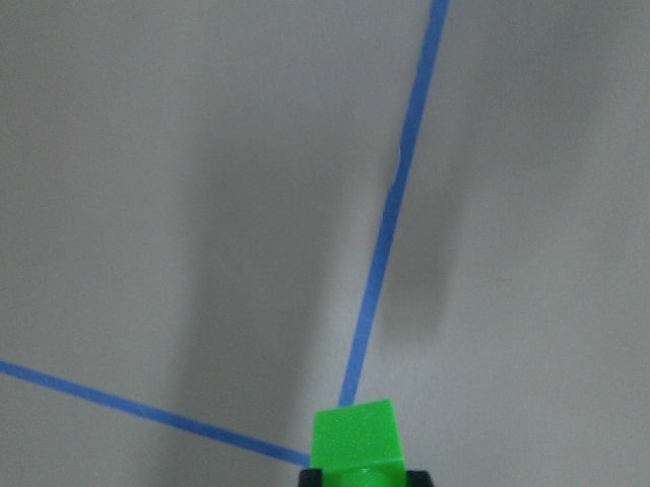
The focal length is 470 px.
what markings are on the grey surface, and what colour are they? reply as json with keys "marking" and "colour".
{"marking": "lines", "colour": "blue"}

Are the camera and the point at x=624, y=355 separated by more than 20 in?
no

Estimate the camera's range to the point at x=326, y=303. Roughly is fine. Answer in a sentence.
I'd estimate 12 in.

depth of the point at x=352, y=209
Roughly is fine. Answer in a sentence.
That's 11 in.

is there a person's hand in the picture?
no, there isn't

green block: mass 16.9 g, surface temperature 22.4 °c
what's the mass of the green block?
the green block has a mass of 16.9 g.

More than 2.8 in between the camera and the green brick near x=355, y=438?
yes

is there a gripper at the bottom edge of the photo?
yes, partly in view

